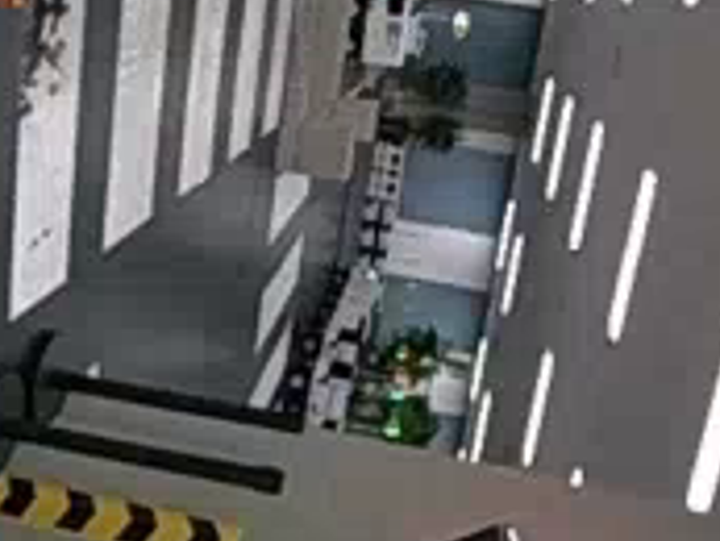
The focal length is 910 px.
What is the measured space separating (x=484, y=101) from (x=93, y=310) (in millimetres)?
12089

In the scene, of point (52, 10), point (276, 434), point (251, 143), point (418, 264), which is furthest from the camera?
point (418, 264)

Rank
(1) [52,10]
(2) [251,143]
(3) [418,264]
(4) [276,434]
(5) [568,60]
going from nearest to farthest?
(1) [52,10], (4) [276,434], (2) [251,143], (5) [568,60], (3) [418,264]

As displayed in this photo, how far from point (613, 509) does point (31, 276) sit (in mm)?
2053

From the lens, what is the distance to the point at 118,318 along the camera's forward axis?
11.994ft

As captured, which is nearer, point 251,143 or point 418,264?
point 251,143

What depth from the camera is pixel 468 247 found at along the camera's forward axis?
15.461 m

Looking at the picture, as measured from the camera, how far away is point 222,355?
19.460ft

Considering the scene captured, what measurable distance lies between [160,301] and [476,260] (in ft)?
38.109

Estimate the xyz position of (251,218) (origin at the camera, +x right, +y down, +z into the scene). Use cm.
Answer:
(-74.6, -35.8, 609.8)

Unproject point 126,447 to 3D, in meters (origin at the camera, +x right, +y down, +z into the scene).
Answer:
(-0.668, 0.503, 2.563)

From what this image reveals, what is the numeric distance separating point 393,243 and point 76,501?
13.140 meters

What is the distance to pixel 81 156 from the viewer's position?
2942mm

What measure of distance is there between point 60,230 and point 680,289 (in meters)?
3.737

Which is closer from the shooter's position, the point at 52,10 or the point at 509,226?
the point at 52,10

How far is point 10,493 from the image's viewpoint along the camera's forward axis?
105.13 inches

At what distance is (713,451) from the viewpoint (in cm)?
437.4

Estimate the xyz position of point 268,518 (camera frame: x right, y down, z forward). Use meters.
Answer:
(-0.283, 0.745, 2.761)

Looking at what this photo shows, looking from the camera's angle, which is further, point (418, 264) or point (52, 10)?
point (418, 264)

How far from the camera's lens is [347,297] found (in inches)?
494.40

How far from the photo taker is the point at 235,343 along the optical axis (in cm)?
630.4

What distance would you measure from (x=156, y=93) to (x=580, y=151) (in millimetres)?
6489

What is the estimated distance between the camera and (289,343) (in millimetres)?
9156
